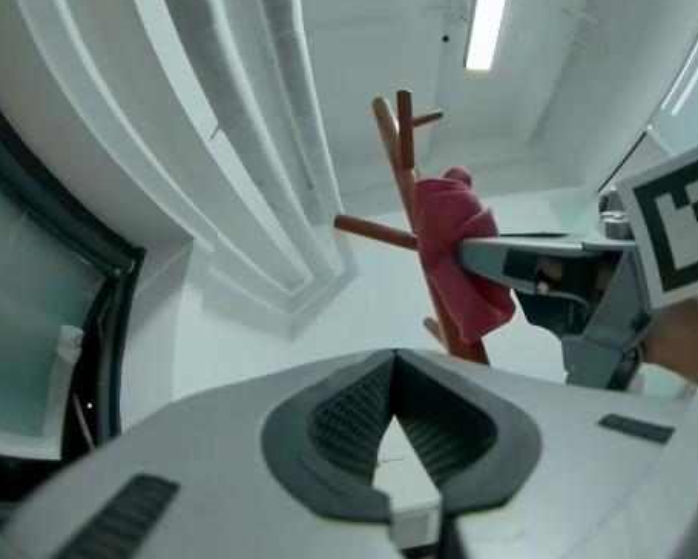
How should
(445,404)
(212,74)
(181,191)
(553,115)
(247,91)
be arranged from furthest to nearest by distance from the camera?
(553,115)
(181,191)
(247,91)
(212,74)
(445,404)

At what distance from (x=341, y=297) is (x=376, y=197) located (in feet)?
3.271

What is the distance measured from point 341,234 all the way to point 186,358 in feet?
2.896

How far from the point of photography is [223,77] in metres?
0.448

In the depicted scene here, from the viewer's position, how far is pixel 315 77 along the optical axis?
135.3 centimetres

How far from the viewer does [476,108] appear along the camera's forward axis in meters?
1.620

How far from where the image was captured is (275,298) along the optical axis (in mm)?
1572

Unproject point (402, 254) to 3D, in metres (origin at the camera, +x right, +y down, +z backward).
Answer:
(0.414, -0.192, -1.755)

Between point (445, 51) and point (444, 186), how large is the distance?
2.022m

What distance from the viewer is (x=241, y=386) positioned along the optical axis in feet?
0.256

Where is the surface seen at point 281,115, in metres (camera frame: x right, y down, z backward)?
(-0.572, -1.235, -1.527)

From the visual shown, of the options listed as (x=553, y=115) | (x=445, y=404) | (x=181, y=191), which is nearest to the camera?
(x=445, y=404)

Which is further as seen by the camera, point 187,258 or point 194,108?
point 187,258

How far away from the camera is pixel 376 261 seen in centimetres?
177.1

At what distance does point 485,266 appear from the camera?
15.4cm

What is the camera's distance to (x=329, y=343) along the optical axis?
1.602m

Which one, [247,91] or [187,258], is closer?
[247,91]

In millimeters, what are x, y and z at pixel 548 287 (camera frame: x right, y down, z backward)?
(130, 10, -120)

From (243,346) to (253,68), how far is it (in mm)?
1692

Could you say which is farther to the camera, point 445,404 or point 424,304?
point 424,304

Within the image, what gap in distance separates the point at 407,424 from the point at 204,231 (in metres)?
0.958

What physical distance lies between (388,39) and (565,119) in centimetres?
204.2

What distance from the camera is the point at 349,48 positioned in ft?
3.801
